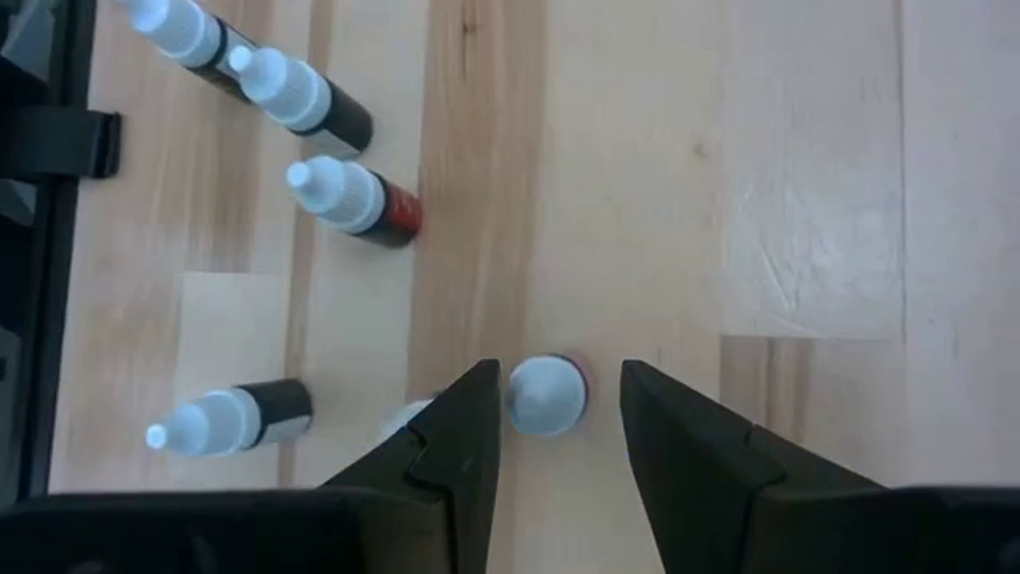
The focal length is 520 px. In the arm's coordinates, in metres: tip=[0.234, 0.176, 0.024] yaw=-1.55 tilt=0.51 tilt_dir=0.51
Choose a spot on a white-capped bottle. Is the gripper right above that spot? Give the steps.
White-capped bottle: pixel (545, 393)
Going straight down, the gripper lands at: (567, 374)
Error right in the image: about -0.004 m
Error up in the image: about -0.004 m
Image right, in the arm's axes = (cos(yaw), sin(yaw)) = (cos(-1.55), sin(-1.55)) = (0.021, -1.000)
Image up, in the arm's axes = (-sin(yaw), cos(yaw)) = (1.000, 0.021)
Move = error right * image right + error up * image up = -0.004 * (0.021, -1.000) + (-0.004) * (1.000, 0.021) = (-0.004, 0.004) m
Target = tip + move = (0.234, 0.176) + (-0.004, 0.004) = (0.230, 0.180) m
Length of the move = sqrt((-0.004)^2 + 0.004^2) = 0.006 m
Lined up (within 0.02 m)? 0.006 < 0.02, so yes
